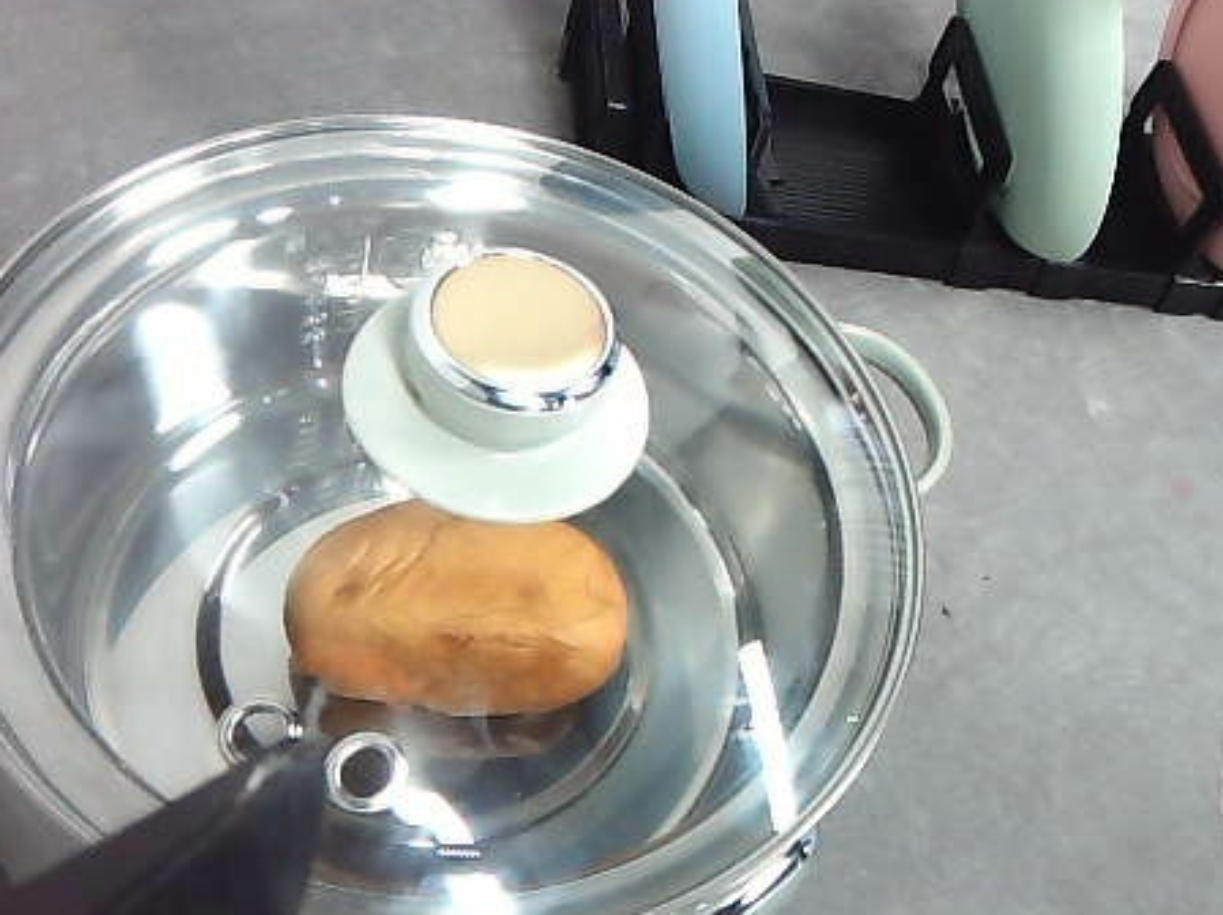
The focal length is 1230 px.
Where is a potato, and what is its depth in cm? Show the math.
Position in the image: (445, 614)
Endpoints: (290, 586), (624, 637)
Apparent size = sqrt((624 - 290)^2 + (637 - 586)^2) = 338 px
True size ≈ 9.3 cm
Depth = focal length * true size / apparent size = 1230 * 9.3 / 338 = 33.8 cm
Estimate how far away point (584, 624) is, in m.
0.35
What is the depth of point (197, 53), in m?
0.55
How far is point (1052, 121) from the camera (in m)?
0.53
